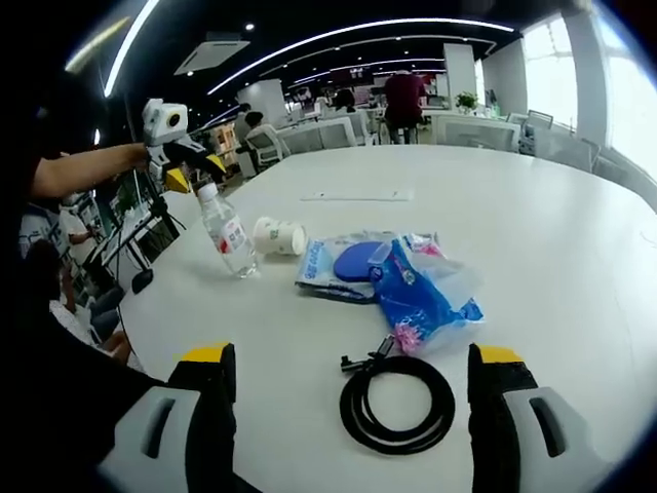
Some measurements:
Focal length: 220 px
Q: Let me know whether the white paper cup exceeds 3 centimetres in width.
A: Yes
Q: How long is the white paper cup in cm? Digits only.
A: 10.0
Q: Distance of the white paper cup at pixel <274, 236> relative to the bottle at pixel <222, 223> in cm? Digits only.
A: 9.8
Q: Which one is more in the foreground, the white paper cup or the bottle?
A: bottle
